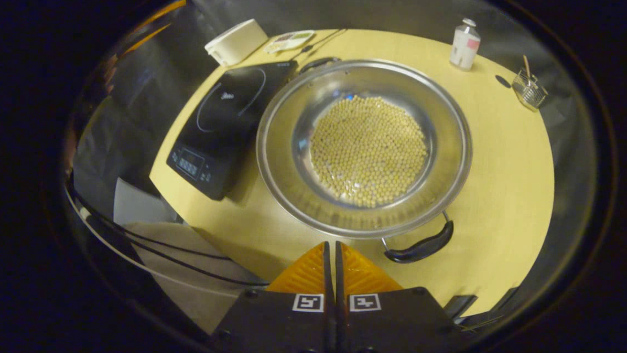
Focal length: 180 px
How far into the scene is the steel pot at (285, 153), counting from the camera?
The depth is 9.7 in.
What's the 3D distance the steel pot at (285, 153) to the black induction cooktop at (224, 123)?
Estimated: 6.1 in.
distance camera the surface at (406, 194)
Roughly 8.7 in.
